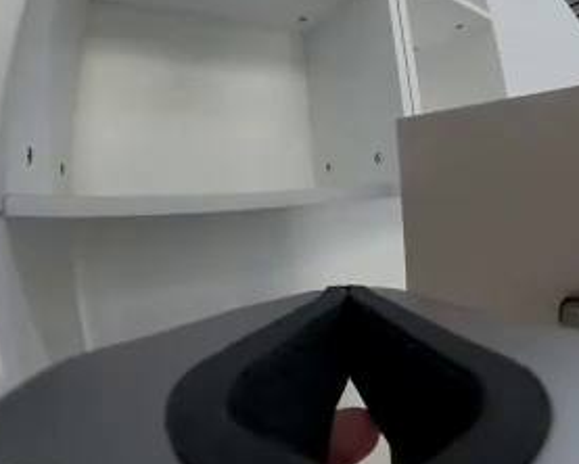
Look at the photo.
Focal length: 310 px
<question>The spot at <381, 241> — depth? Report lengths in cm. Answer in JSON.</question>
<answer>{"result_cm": 63.9}</answer>
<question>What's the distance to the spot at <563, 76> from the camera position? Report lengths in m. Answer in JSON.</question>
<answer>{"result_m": 0.970}</answer>
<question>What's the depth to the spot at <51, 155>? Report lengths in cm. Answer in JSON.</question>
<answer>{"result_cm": 30.1}</answer>
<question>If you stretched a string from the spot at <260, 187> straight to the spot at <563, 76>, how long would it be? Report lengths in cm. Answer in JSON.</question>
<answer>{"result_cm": 146.6}</answer>
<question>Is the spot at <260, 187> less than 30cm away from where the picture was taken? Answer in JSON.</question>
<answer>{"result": false}</answer>
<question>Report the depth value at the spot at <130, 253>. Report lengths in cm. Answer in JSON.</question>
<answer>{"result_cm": 45.4}</answer>
